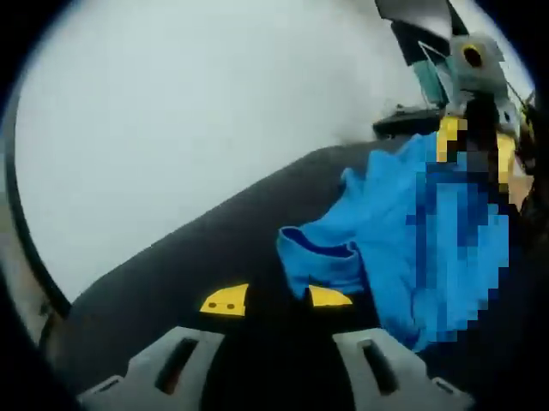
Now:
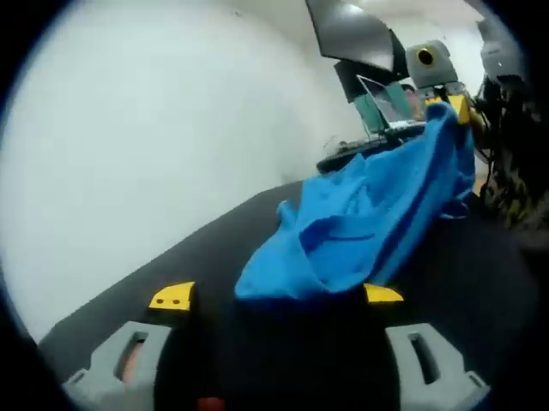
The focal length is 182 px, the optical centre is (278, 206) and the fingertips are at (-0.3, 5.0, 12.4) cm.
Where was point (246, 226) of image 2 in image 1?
[308, 187]
